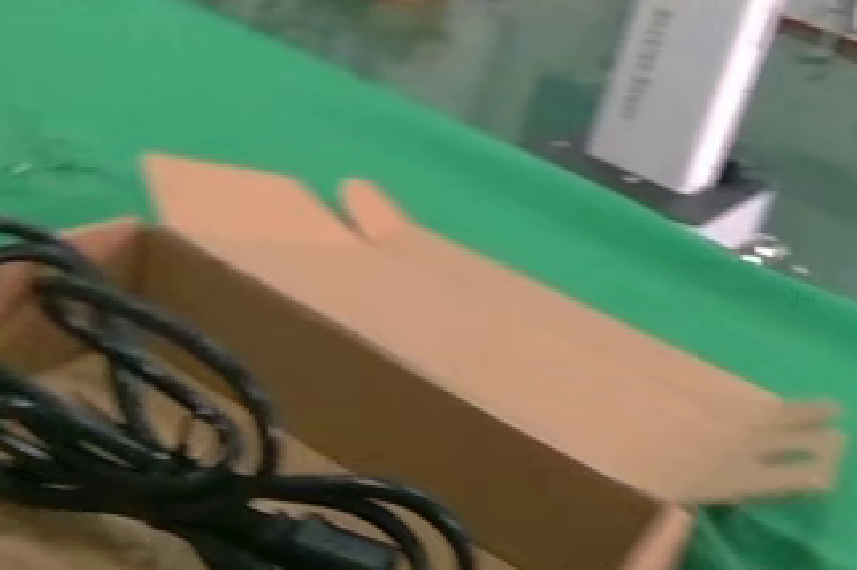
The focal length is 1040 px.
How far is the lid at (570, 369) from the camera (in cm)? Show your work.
Actual size ≈ 30.9 cm
Opposite edges: (147, 165), (821, 490)
Size in the image = sqrt((821 - 147)^2 + (490 - 165)^2) = 748 px
Depth = focal length * actual size / size in the image = 1040 * 30.9 / 748 = 43.0 cm
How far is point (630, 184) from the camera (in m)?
2.499
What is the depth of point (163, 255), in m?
0.415
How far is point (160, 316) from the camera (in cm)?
29.1
